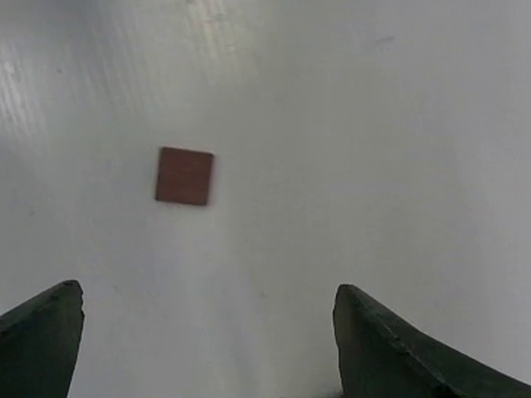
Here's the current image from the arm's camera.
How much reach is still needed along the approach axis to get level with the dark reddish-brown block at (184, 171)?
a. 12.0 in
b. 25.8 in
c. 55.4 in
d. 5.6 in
d
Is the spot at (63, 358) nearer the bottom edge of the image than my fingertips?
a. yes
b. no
a
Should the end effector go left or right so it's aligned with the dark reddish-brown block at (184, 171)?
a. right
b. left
b
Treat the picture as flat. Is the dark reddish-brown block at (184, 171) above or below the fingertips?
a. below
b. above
b
